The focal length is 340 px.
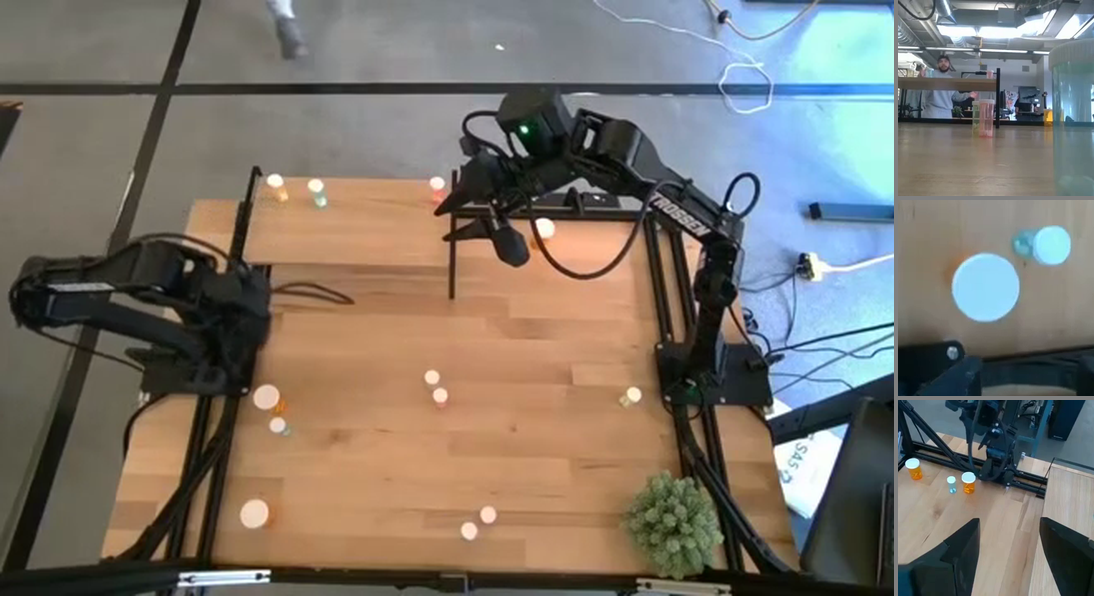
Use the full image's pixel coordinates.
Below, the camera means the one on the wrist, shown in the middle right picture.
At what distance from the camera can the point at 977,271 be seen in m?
0.22

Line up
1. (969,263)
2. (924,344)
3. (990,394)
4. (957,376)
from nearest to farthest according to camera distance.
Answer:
(957,376) < (969,263) < (924,344) < (990,394)

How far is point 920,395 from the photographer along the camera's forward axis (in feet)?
0.24

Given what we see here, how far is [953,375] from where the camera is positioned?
0.283ft

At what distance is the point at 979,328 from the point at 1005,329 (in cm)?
2.4

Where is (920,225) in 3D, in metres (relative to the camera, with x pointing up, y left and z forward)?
(0.056, 0.059, 0.267)

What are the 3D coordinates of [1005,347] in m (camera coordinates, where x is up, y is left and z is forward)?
(-0.044, -0.008, 0.300)

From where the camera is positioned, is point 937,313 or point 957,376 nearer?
point 957,376

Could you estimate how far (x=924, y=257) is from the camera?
0.27 meters

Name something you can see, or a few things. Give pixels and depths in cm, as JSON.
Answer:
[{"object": "orange bottle", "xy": [986, 286], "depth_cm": 22.0}]

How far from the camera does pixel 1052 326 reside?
310 mm

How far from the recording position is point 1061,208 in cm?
29.6

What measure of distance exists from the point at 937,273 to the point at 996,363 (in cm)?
8.8

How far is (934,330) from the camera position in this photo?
28.1 centimetres

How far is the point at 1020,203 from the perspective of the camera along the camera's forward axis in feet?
0.94

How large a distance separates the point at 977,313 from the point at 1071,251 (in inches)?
4.99

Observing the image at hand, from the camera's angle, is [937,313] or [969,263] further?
[937,313]

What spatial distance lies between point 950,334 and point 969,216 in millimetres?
98
